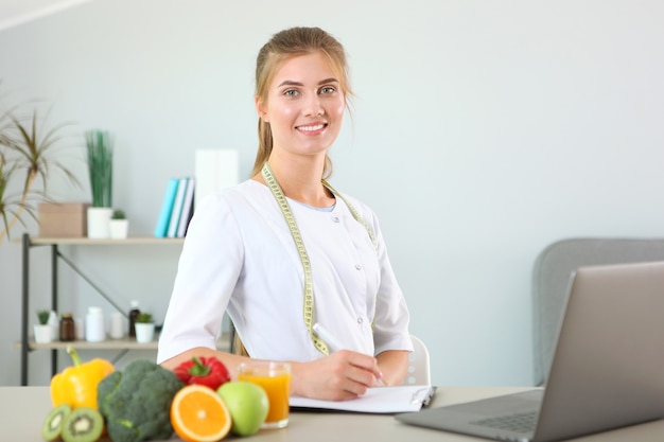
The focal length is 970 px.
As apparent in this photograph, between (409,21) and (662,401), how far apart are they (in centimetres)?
307

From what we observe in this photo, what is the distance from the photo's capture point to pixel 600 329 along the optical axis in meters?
1.31

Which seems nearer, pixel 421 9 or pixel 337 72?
pixel 337 72

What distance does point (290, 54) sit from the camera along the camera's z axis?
6.95ft

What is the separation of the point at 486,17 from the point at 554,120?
1.81ft

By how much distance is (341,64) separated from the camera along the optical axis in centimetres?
217

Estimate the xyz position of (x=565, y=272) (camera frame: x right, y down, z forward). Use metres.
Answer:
(1.01, 0.22, 4.18)

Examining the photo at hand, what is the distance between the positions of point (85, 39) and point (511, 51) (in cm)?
194

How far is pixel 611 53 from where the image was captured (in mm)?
4309

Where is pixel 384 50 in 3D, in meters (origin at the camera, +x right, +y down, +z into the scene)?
(0.24, -0.77, 4.35)

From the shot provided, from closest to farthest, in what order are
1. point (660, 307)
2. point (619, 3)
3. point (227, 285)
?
point (660, 307) → point (227, 285) → point (619, 3)

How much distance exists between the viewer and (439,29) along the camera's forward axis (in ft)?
14.2

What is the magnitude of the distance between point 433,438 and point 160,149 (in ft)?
10.6

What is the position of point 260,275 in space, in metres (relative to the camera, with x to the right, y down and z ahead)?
(-0.15, 0.11, 1.96)

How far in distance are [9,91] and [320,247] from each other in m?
2.90

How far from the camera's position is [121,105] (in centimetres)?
441

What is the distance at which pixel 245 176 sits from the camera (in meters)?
4.33

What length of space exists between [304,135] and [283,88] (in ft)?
0.40

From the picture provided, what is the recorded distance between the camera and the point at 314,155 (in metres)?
2.13

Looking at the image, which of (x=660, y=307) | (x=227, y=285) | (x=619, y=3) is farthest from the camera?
(x=619, y=3)

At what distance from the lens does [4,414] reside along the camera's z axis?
5.08 feet

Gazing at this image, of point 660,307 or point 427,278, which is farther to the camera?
point 427,278
